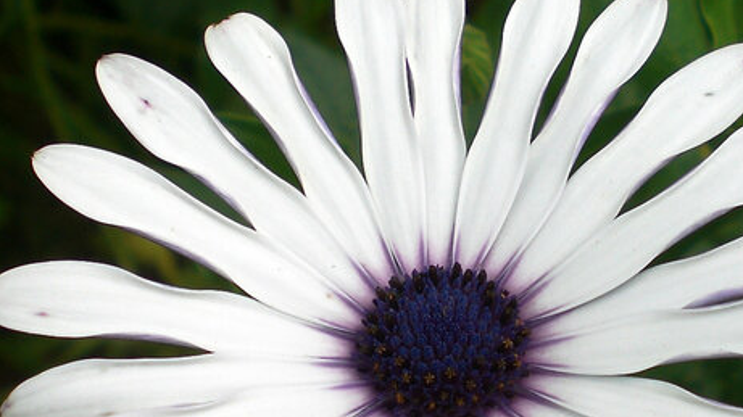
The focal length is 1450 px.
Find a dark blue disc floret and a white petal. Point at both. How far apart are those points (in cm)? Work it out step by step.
Dark blue disc floret: at (442, 345), depth ≈ 10.9 cm
White petal: at (147, 313), depth ≈ 9.6 cm
Gap across the image ≈ 2.0 cm
Depth gap = 10.9 - 9.6 = 1.3 cm
Straight-line distance = √(gap across the image² + depth gap²) = √(2.0² + 1.3²) = 2.4 cm
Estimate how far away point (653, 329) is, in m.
0.100
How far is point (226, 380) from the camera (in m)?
0.098
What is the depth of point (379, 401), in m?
0.106
